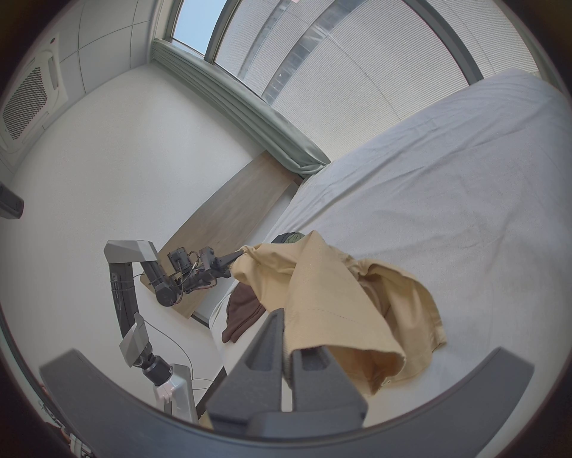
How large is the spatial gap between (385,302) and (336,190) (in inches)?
23.85

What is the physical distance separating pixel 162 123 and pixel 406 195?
173.4cm

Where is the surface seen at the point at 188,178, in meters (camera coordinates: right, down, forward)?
(-0.736, -0.382, 1.018)

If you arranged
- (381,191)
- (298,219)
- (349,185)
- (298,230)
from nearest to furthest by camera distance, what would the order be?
(381,191), (349,185), (298,230), (298,219)

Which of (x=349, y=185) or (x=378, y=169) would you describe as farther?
(x=349, y=185)

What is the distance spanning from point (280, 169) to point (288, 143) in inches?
9.78

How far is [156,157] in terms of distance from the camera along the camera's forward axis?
90.9 cm

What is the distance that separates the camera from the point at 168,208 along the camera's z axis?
902 mm

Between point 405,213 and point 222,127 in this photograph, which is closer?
point 405,213

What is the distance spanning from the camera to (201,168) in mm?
1086

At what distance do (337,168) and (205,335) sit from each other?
1402 millimetres

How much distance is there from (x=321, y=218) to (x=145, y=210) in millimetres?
1123

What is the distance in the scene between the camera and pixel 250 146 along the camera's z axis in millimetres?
1344

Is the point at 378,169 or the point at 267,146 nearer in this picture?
the point at 378,169

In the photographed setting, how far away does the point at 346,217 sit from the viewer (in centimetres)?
50.5

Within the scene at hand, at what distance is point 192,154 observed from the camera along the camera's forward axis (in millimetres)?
1066

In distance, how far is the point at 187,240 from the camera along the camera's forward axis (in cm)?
88.5

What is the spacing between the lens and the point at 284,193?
56.49 inches

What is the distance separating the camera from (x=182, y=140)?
1.033 m

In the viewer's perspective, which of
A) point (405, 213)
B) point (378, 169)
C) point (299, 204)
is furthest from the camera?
point (299, 204)

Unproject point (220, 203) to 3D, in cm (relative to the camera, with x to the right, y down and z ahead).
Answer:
(-46.7, -18.5, 104.3)

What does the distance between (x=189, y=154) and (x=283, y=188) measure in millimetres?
851

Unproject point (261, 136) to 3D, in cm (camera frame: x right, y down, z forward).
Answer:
(-21.8, -82.1, 122.8)
